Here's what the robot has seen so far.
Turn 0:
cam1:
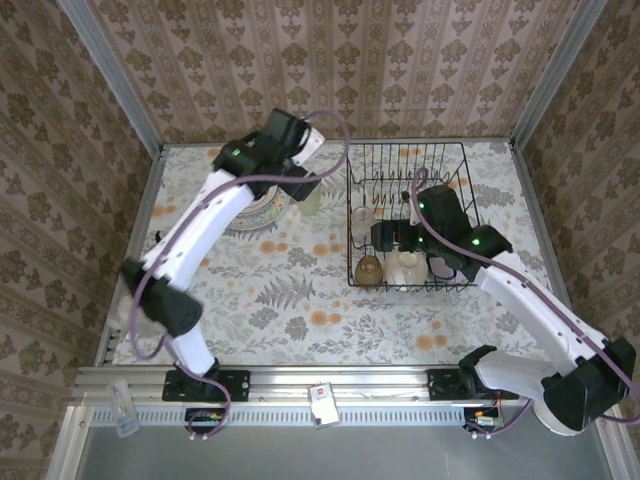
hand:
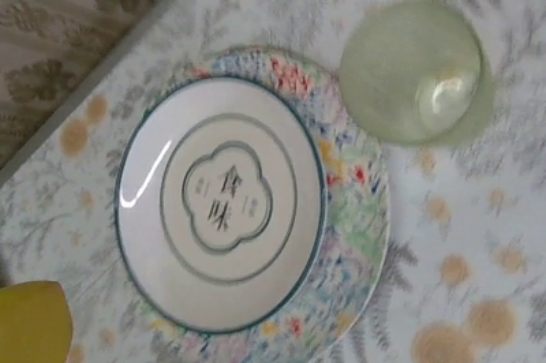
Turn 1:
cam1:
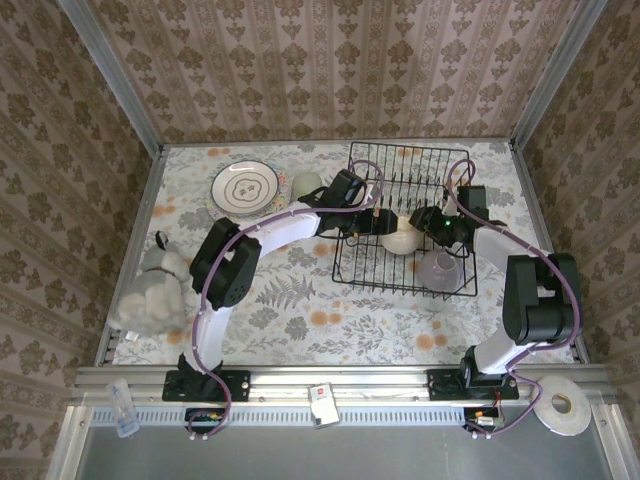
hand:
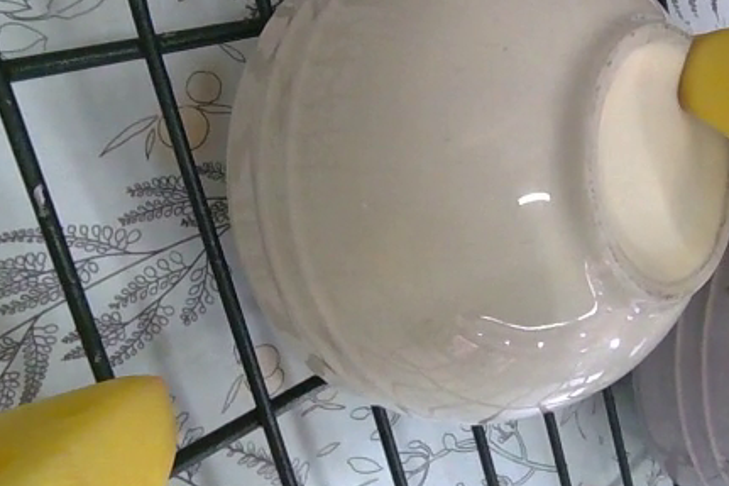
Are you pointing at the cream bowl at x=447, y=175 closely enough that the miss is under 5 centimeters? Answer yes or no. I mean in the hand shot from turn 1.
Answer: yes
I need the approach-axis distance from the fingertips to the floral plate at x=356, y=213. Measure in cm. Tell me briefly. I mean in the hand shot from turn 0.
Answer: Around 24.3 centimeters to go.
